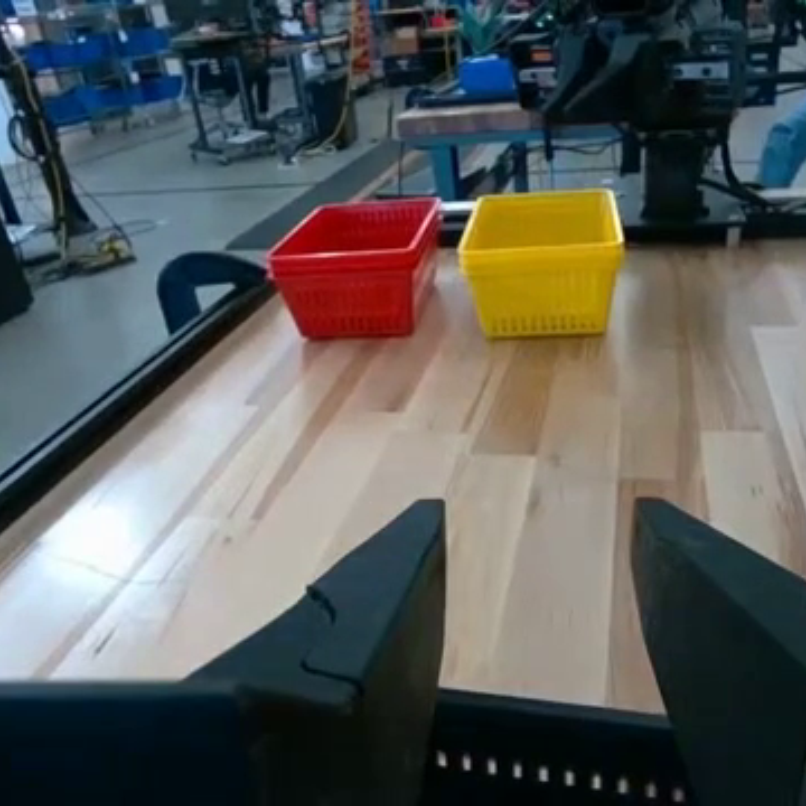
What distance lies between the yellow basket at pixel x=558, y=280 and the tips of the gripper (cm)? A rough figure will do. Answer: 42
